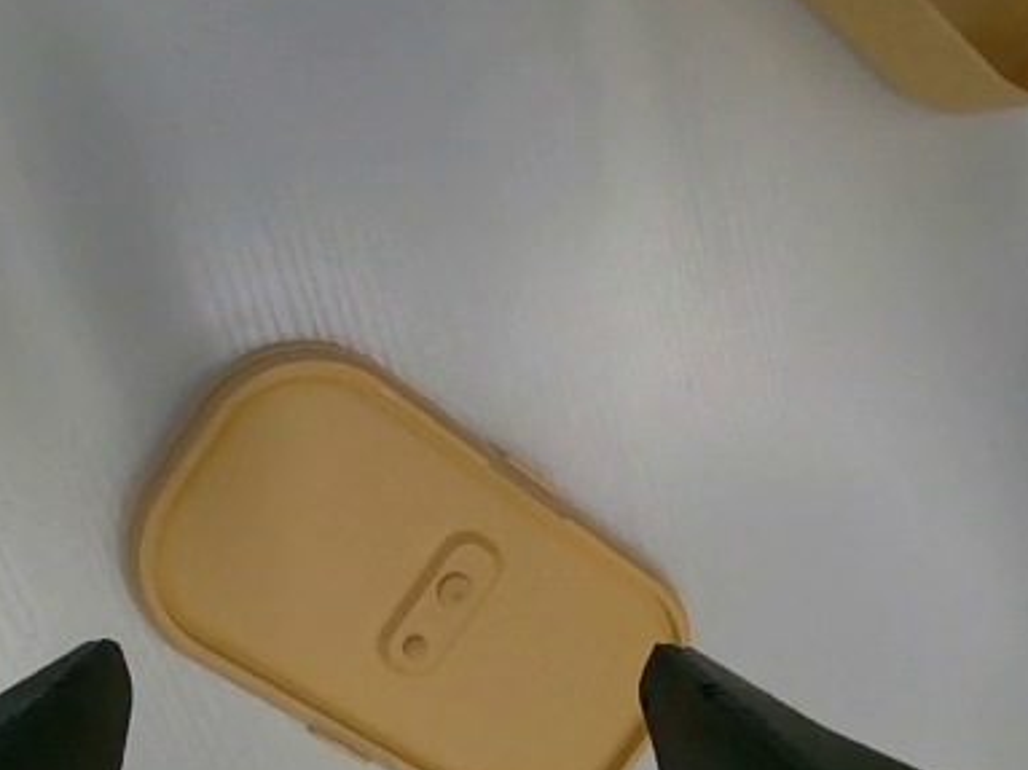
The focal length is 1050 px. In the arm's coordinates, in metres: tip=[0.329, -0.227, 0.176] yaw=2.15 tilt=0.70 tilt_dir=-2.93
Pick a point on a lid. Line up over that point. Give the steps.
Lid: pixel (403, 586)
Where the gripper would land: (239, 486)
Error right in the image: about 0.049 m
Error up in the image: about -0.032 m
Image right, in the arm's axes = (cos(yaw), sin(yaw)) = (cos(2.15), sin(2.15)) = (-0.547, 0.837)
Image up, in the arm's axes = (-sin(yaw), cos(yaw)) = (-0.837, -0.547)
Move = error right * image right + error up * image up = 0.049 * (-0.547, 0.837) + (-0.032) * (-0.837, -0.547) = (0.000, 0.059) m
Target = tip + move = (0.329, -0.227) + (0.000, 0.059) = (0.329, -0.168) m
Length of the move = sqrt(0.000^2 + 0.059^2) = 0.059 m
Lined up to begin with (within 0.02 m)? 0.059 >= 0.02, so no
